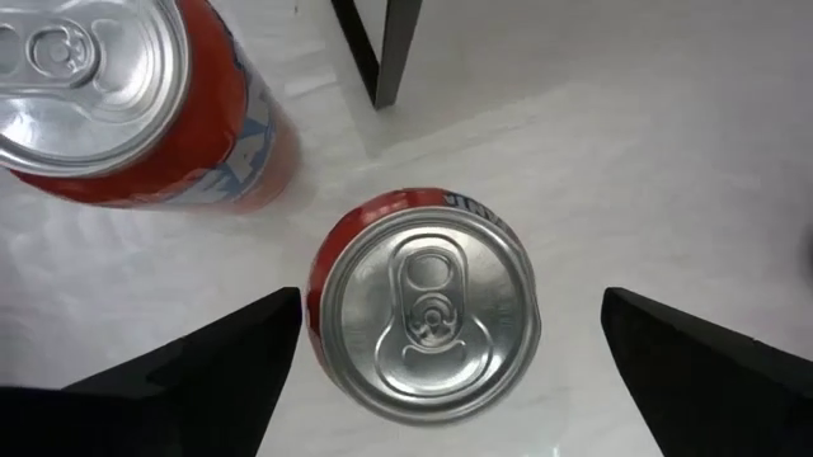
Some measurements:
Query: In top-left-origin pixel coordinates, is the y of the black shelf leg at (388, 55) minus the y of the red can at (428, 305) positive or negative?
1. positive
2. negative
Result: 2
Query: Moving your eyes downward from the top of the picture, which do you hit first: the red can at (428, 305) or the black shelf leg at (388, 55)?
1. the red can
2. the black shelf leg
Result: 2
